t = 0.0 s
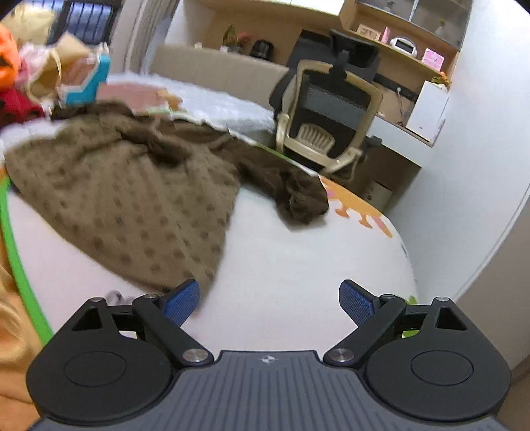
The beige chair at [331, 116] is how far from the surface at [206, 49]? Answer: 1.215 metres.
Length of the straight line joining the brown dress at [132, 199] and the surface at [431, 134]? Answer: 1.718 metres.
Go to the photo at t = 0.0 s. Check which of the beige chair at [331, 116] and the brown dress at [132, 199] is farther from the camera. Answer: The beige chair.
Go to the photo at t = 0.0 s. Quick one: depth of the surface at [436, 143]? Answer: 1.190 metres.
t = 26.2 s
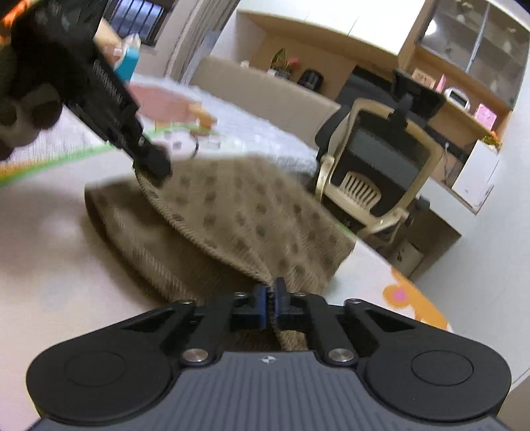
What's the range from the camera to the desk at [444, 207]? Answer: 1.155 metres.
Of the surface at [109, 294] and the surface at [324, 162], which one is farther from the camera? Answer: The surface at [324, 162].
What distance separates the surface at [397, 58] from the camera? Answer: 1.137 metres.
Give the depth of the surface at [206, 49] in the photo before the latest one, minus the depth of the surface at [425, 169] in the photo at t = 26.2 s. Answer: 0.662 metres.
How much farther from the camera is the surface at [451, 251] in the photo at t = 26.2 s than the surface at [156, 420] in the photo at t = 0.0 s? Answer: 1.123 metres.
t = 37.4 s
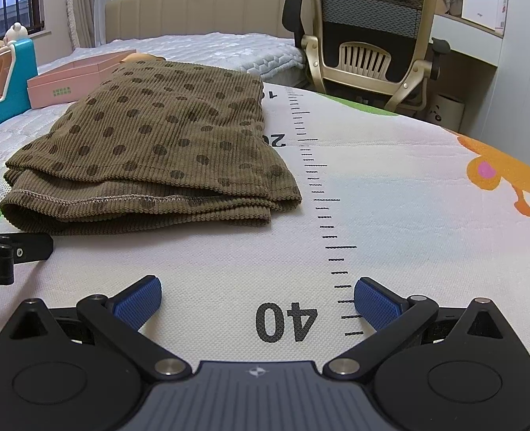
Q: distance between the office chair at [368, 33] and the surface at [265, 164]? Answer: 0.955 metres.
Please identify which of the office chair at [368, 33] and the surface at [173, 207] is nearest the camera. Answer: The surface at [173, 207].
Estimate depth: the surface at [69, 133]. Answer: 0.184 metres.
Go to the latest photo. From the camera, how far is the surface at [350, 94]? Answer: 0.980 metres.
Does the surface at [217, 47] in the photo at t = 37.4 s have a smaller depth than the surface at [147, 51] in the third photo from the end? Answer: Yes.
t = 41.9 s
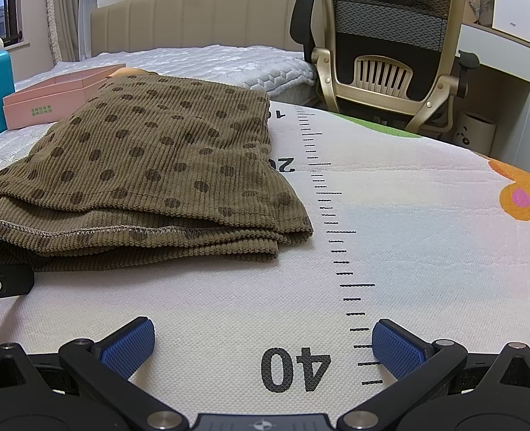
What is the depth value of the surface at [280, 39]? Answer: 1.287 metres.
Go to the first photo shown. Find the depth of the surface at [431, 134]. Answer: 1.294 metres.
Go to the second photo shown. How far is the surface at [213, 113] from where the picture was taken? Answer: 0.990 metres.
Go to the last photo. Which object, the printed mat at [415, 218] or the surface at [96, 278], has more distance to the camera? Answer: The printed mat at [415, 218].
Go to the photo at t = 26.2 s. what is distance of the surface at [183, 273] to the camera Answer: 0.152 metres.
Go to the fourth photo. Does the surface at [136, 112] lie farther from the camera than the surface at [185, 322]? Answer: Yes.
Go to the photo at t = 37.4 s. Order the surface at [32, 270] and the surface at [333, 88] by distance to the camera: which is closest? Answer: The surface at [32, 270].
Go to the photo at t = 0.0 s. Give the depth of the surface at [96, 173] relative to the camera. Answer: 0.271 metres.
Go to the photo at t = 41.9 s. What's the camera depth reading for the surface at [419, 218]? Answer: 0.227 metres.
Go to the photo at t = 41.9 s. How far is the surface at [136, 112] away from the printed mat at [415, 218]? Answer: 0.220 metres.
